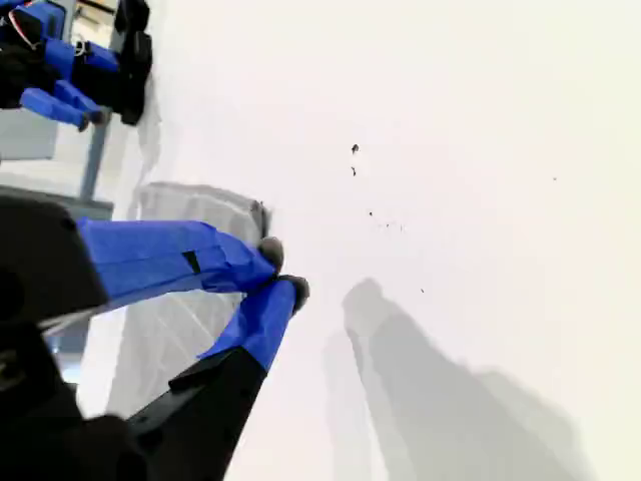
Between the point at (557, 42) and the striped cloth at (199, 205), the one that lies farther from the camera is the striped cloth at (199, 205).
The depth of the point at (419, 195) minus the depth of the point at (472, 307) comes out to 0.9in.
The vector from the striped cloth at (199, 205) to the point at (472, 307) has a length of 9.0in.
